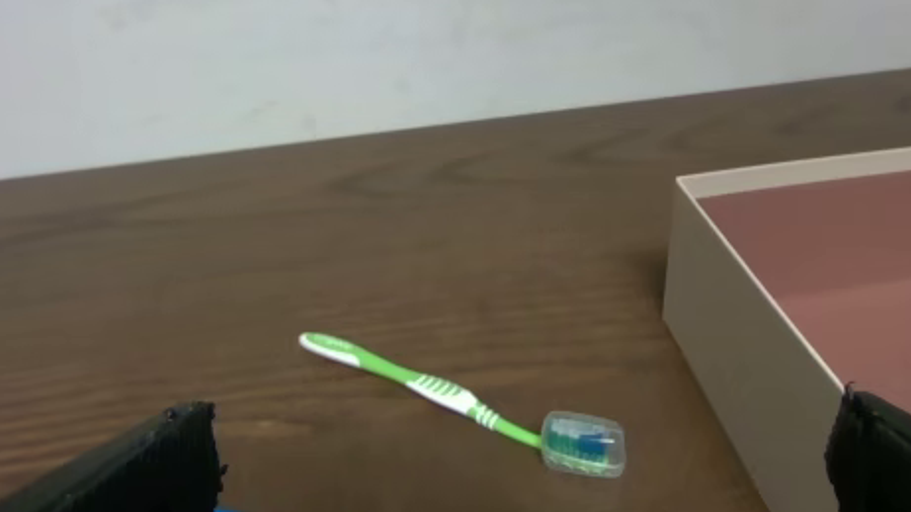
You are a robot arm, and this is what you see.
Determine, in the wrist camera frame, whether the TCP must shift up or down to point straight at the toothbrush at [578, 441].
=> Down
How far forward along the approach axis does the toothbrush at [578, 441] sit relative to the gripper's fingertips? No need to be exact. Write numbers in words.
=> One hundred thirty-three millimetres
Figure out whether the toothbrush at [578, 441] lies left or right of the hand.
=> Right
